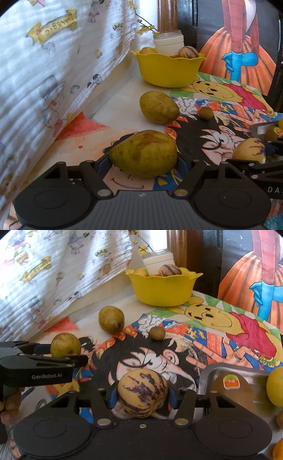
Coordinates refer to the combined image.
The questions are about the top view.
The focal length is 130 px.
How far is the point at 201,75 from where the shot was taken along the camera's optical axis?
1.443ft

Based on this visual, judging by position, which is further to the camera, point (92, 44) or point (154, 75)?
point (154, 75)

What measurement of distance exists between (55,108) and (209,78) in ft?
1.58

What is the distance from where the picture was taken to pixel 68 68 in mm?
126

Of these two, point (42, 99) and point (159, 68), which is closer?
point (42, 99)

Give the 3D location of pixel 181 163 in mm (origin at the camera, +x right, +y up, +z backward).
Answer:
(35, -36, -108)

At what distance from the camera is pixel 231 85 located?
39.4 centimetres

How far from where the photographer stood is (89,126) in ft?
0.70

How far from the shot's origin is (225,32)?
46.9cm

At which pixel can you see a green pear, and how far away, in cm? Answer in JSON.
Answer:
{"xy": [143, 153], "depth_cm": 11.2}

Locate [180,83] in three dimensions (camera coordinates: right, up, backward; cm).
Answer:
(9.9, 10.2, -32.5)

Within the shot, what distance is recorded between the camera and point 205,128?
0.21m

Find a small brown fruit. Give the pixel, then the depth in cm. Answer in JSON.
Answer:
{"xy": [206, 113], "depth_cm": 22.6}

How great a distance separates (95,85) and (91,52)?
58mm

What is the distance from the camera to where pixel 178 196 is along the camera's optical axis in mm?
55

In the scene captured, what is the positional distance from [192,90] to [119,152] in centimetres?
30.1

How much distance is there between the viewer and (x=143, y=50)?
31.9 cm

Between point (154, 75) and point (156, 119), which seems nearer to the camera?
point (156, 119)

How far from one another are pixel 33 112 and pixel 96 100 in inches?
6.71
